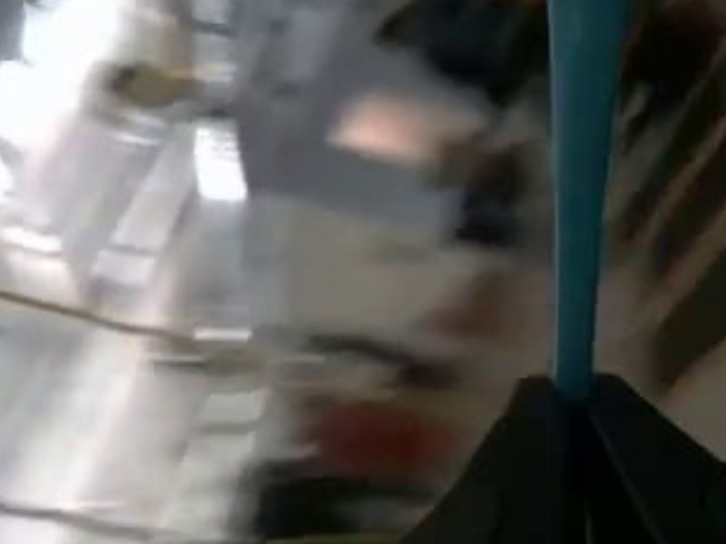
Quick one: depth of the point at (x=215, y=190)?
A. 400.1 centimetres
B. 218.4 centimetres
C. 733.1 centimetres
A.
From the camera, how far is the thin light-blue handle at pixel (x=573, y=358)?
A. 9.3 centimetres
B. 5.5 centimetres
A.
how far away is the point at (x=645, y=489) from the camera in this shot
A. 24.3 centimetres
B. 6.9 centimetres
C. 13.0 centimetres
B.
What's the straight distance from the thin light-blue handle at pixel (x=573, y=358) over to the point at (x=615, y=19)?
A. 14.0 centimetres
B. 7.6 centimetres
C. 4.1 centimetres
C.
